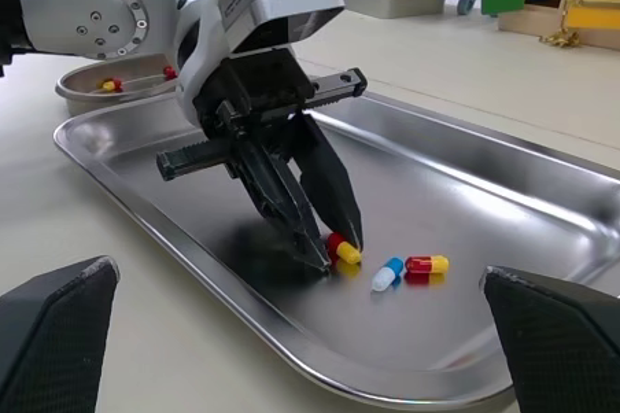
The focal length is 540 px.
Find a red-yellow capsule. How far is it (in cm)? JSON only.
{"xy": [417, 264], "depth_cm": 23.7}
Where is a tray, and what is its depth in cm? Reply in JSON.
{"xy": [482, 198], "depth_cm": 30.1}
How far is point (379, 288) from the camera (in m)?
0.234
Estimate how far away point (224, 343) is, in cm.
21.5
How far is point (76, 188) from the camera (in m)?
0.343
